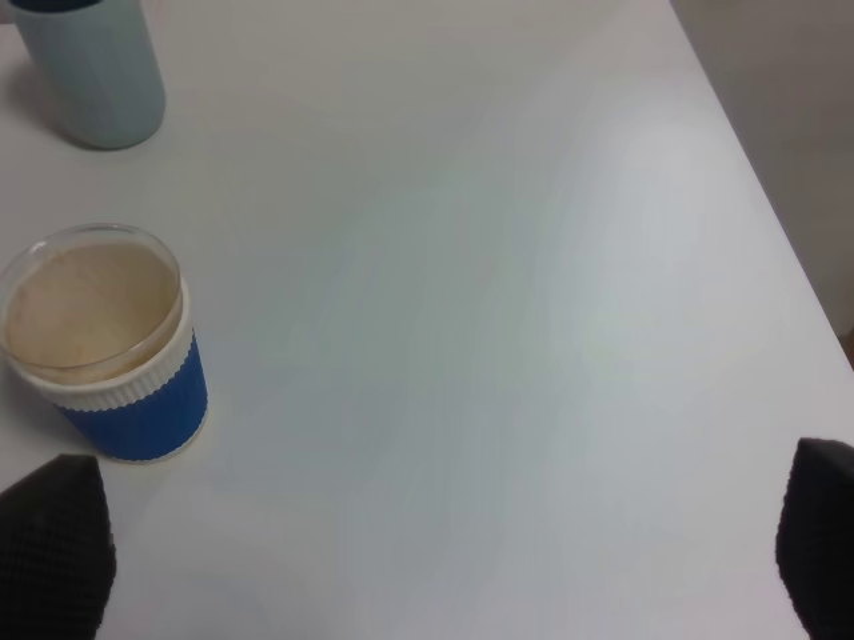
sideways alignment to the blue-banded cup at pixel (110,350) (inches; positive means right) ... -4.7
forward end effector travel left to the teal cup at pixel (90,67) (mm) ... 377
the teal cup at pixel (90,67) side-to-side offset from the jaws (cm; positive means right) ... -17.8
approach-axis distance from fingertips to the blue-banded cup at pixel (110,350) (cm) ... 19.2
